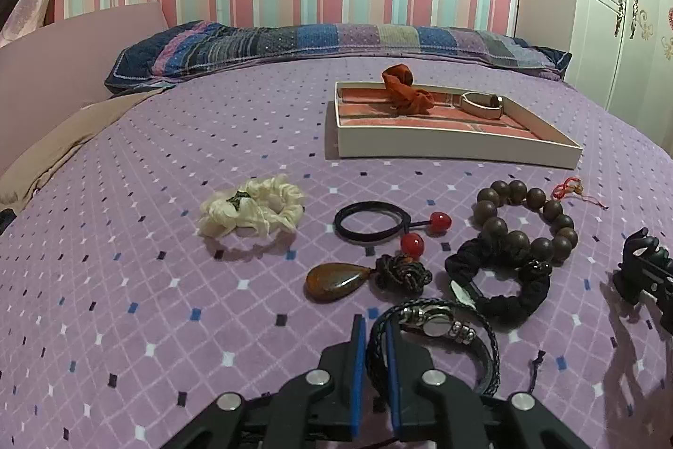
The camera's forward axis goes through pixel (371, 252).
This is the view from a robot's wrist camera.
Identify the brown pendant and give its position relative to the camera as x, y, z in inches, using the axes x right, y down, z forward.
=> (-0.9, 0.8, 6.5)
